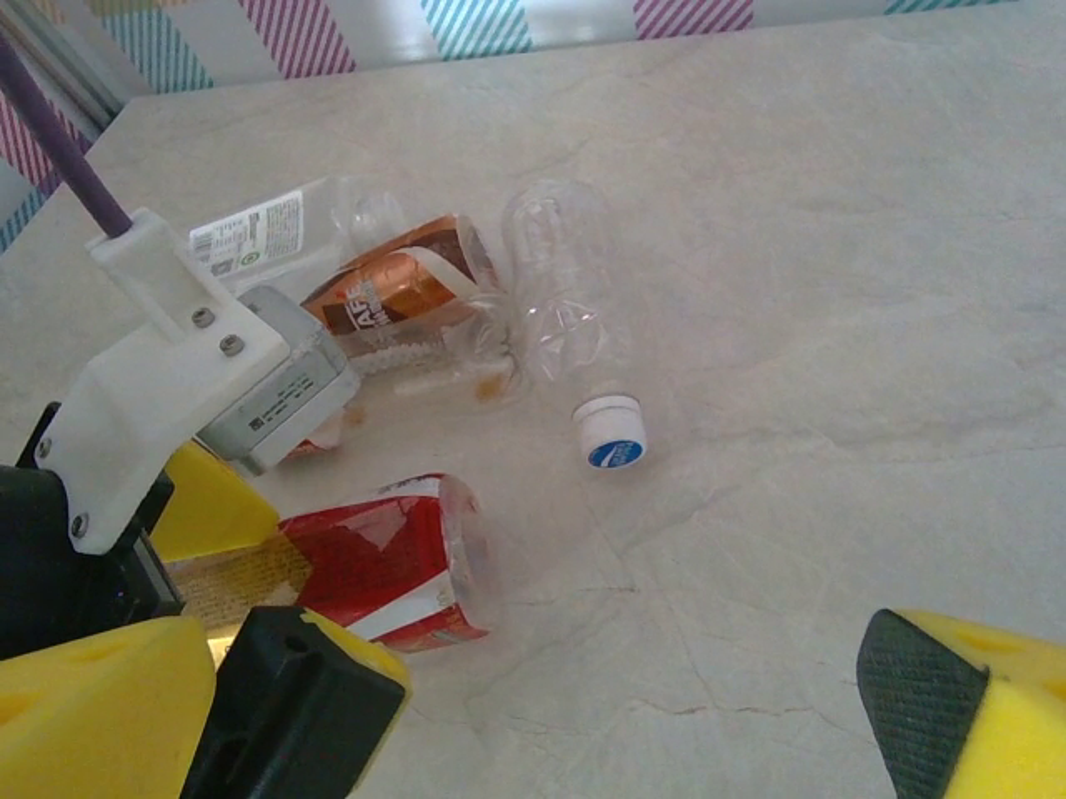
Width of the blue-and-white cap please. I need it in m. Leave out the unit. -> 0.029
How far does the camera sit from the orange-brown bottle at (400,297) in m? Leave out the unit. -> 0.355
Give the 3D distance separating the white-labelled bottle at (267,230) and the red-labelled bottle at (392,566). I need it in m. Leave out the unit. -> 0.265
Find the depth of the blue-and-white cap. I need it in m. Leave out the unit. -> 0.285
